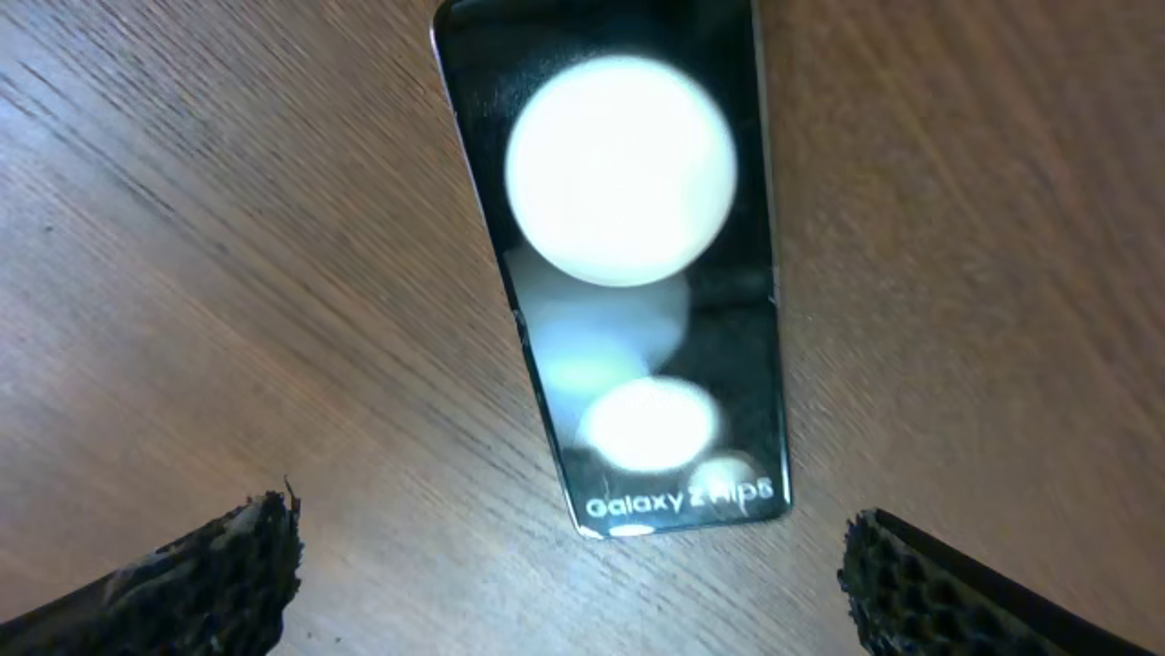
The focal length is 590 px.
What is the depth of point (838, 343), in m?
0.167
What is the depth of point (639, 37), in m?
0.130
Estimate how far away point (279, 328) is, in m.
0.178
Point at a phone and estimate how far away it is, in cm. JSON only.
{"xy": [605, 88], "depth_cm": 13.5}
